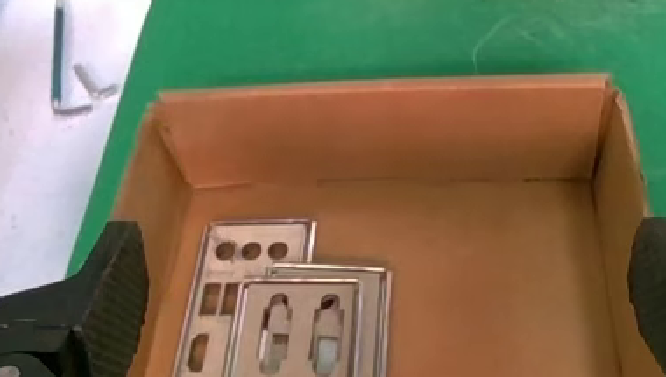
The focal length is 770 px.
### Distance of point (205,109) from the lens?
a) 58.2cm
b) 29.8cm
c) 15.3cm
b)

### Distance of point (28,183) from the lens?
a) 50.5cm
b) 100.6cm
a)

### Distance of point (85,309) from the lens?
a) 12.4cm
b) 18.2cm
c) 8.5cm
a)

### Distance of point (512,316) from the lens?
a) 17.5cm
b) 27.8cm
b)

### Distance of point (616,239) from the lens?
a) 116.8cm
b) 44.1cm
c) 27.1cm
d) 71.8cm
c)

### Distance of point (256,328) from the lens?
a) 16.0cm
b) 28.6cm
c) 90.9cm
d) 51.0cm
b)

